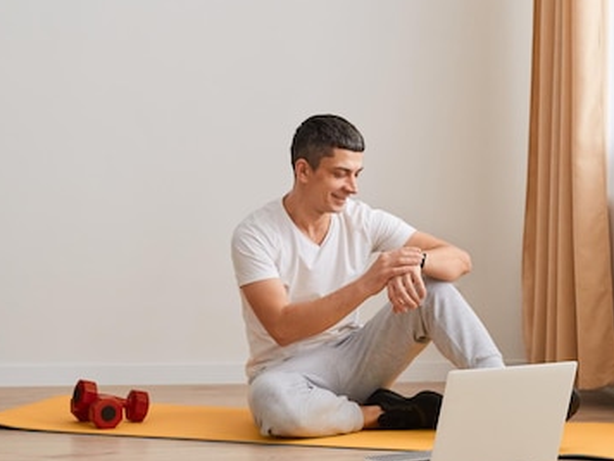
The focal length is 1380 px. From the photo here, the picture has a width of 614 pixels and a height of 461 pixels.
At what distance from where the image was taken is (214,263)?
469cm

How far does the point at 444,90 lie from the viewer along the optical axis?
4809 millimetres

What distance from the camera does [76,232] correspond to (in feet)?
15.2

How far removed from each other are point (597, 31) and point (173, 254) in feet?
5.19

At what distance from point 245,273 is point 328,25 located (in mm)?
1615

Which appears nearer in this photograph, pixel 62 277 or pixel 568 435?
pixel 568 435

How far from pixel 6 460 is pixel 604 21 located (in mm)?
2148

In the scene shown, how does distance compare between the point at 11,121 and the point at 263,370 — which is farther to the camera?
the point at 11,121

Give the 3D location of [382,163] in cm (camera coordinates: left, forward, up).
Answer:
(-26, 479, 23)

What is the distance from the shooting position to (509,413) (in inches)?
115

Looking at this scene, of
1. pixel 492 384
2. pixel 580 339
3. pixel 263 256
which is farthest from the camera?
pixel 580 339

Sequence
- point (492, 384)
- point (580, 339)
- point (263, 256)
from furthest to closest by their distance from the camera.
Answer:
1. point (580, 339)
2. point (263, 256)
3. point (492, 384)

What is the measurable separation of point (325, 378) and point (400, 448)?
1.02 ft

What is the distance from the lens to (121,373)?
15.1 ft

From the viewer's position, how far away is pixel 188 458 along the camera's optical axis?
10.4 ft

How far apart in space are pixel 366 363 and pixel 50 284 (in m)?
1.53

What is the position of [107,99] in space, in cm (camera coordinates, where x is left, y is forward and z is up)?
(67, 463, 44)

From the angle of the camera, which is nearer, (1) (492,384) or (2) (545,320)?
(1) (492,384)

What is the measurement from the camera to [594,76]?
407cm

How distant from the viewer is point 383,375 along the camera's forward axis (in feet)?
11.4

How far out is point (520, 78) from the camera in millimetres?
4838

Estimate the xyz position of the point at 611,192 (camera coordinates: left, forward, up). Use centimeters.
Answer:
(-89, 409, 11)

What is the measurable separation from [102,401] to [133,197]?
1230mm
